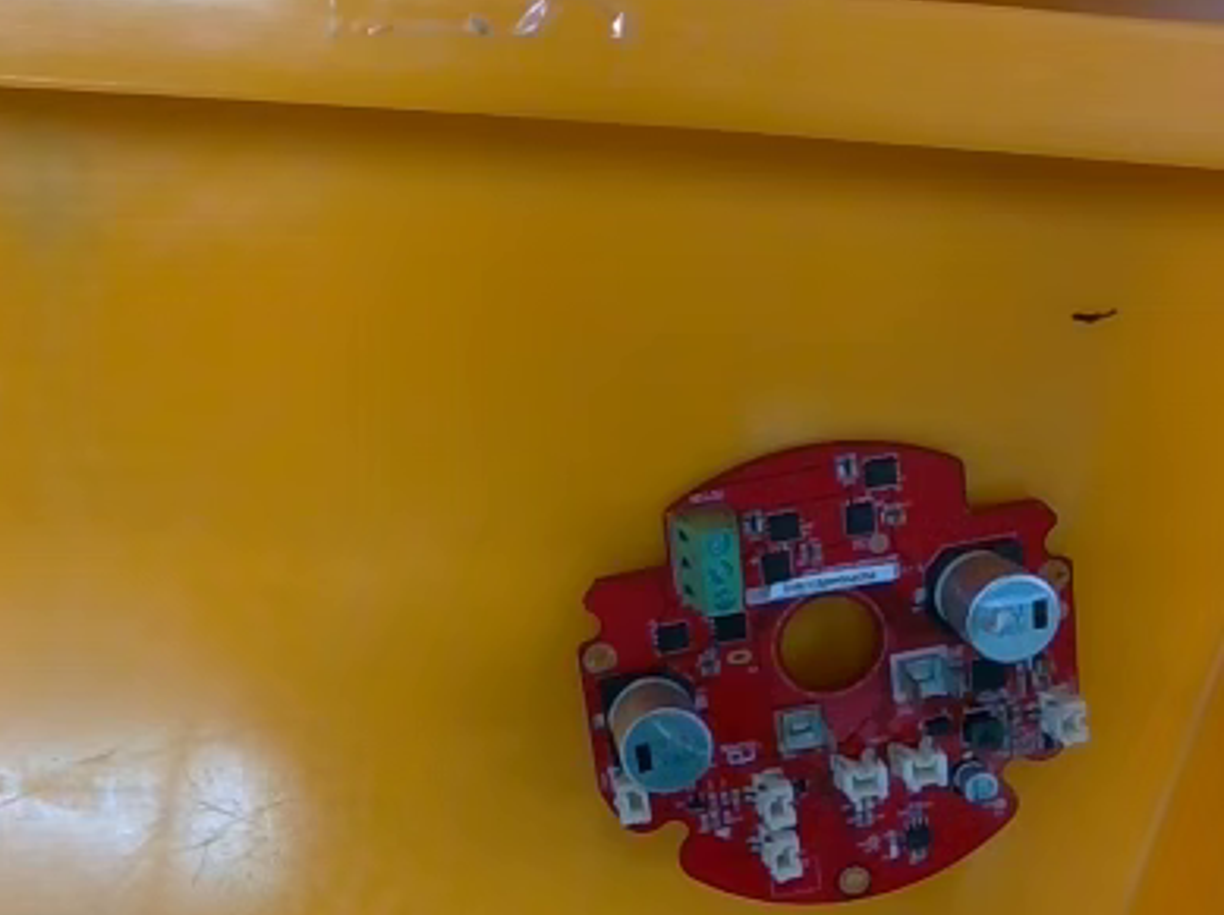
To fit around the circuit board near (829, 668), the fingers should spread 3.6 inches.
The circuit board near (829, 668) is at a depth of 9.1 inches.
